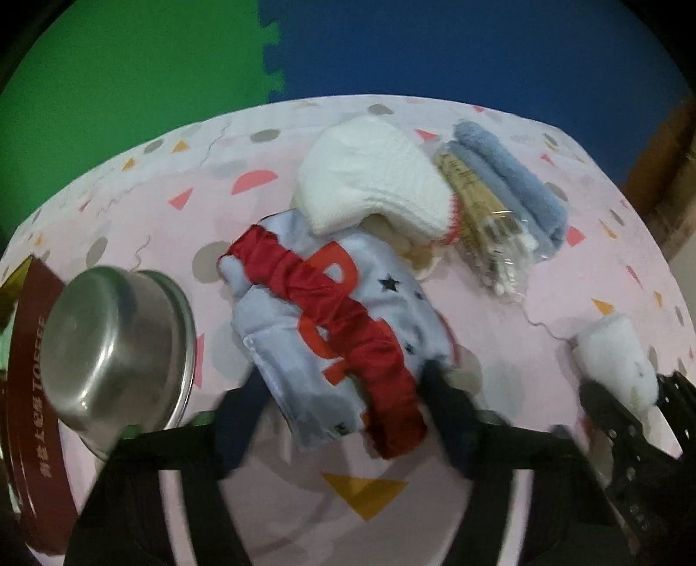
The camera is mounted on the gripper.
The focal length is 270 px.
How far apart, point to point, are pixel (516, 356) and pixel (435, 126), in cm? 26.2cm
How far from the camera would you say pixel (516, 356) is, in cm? 12.5cm
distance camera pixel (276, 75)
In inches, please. 10.0in
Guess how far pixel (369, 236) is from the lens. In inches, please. 4.8in
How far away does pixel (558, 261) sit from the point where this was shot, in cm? 16.1cm
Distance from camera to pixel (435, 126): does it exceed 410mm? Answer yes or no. No
